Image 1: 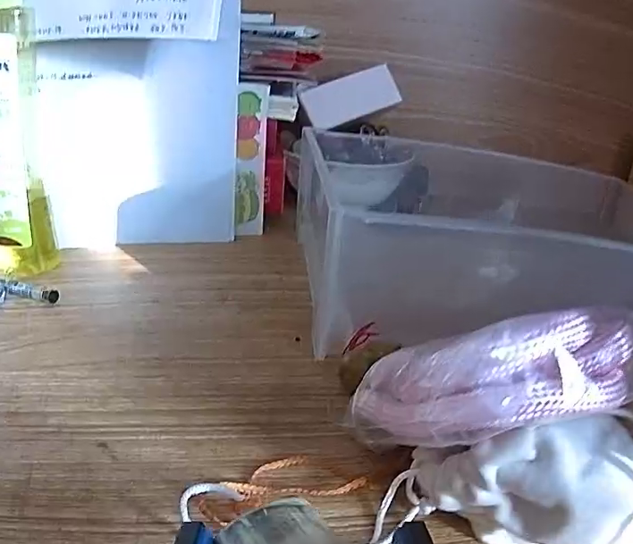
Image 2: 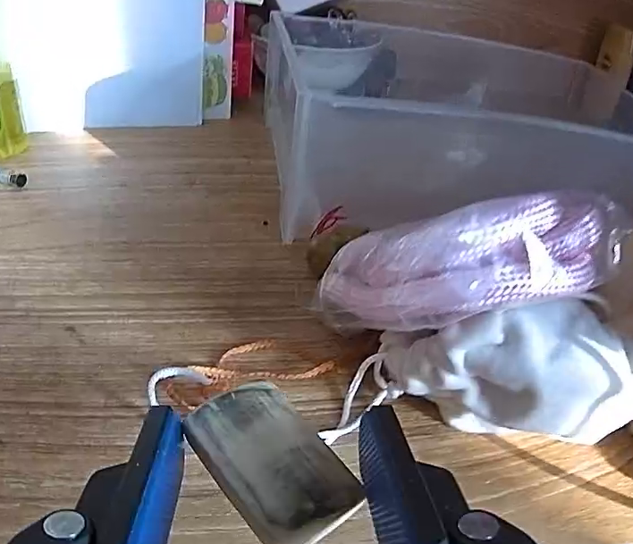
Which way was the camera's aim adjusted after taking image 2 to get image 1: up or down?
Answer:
up
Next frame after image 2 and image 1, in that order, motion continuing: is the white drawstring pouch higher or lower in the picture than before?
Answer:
lower
